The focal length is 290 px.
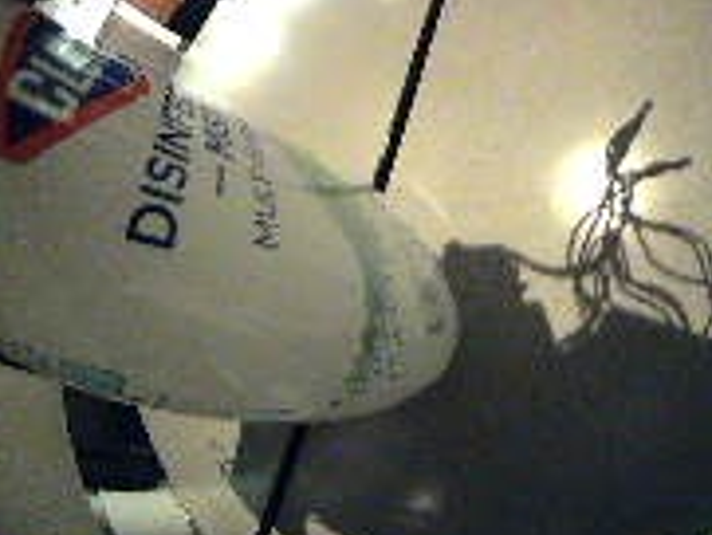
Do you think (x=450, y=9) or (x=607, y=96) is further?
(x=450, y=9)

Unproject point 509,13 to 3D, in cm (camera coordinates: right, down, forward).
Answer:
(8.2, -12.7, 10.2)

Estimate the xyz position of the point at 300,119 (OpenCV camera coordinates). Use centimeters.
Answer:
(-4.3, -10.6, 19.7)

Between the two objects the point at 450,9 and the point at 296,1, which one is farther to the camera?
the point at 296,1

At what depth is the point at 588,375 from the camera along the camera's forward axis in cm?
8.3

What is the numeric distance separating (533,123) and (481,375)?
0.102 metres

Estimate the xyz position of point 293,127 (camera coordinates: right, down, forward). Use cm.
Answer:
(-4.9, -10.1, 20.1)

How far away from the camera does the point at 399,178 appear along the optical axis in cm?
13.9

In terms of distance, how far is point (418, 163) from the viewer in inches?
5.21

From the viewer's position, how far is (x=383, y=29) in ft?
0.510

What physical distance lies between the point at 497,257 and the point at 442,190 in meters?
0.038

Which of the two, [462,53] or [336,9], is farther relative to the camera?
[336,9]

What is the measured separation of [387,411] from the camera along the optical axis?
130 mm

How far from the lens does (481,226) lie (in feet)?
0.366

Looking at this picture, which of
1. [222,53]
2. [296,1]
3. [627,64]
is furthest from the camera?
[222,53]

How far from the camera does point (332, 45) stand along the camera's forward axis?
0.190 meters

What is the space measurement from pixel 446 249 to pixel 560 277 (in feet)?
0.151

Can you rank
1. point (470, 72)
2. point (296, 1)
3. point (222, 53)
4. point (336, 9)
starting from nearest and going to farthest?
point (470, 72) < point (336, 9) < point (296, 1) < point (222, 53)

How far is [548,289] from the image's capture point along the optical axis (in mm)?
95

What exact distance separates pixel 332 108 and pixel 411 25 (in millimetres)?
77

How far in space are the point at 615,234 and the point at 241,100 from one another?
0.339 meters

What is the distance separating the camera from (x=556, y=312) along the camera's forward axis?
0.303 feet
